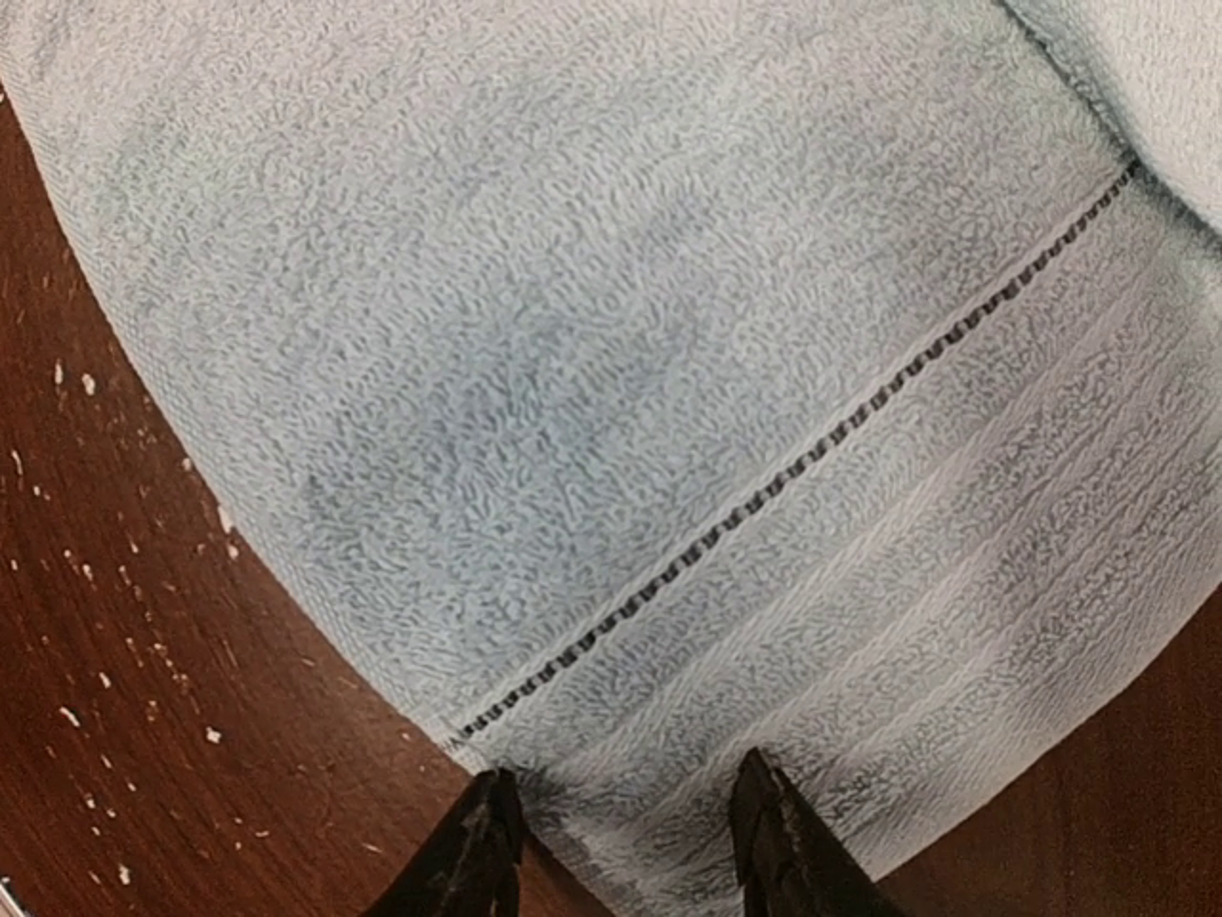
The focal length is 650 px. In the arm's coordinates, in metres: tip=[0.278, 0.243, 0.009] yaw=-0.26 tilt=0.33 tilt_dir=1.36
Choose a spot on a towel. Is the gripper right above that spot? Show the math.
Towel: at (571, 344)
Spot straight below the gripper: (630, 797)
Error right in the image ≈ -0.007 m
Error up in the image ≈ 0.070 m
Image right, in the arm's axes = (cos(yaw), sin(yaw)) = (cos(-0.26), sin(-0.26)) = (0.966, -0.257)
Image up, in the arm's axes = (-sin(yaw), cos(yaw)) = (0.257, 0.966)
Move = error right × image right + error up × image up = -0.007 × (0.966, -0.257) + 0.070 × (0.257, 0.966) = (0.011, 0.069) m
Target = tip + move = (0.278, 0.243) + (0.011, 0.069) = (0.289, 0.312) m
Length of the move = √(0.011² + 0.069²) = 0.070 m
Lined up (within 0.02 m)? 0.070 ≥ 0.02, so no
